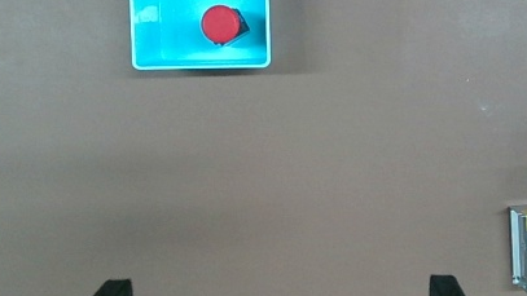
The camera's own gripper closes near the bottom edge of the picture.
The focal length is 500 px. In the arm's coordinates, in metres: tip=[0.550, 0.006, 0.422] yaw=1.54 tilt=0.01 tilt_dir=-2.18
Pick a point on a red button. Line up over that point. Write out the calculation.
Red button: pixel (222, 20)
Spot straight below the gripper: (312, 123)
Error right in the image ~ -0.086 m
Error up in the image ~ 0.116 m
Image right, in the arm's axes = (cos(yaw), sin(yaw)) = (cos(1.54), sin(1.54)) = (0.031, 1.000)
Image up, in the arm's axes = (-sin(yaw), cos(yaw)) = (-1.000, 0.031)
Move = error right * image right + error up * image up = -0.086 * (0.031, 1.000) + 0.116 * (-1.000, 0.031) = (-0.119, -0.082) m
Target = tip + move = (0.550, 0.006) + (-0.119, -0.082) = (0.431, -0.076) m
Length of the move = sqrt((-0.119)**2 + (-0.082)**2) = 0.145 m
Lined up before the move (within 0.02 m)? 0.145 >= 0.02, so no
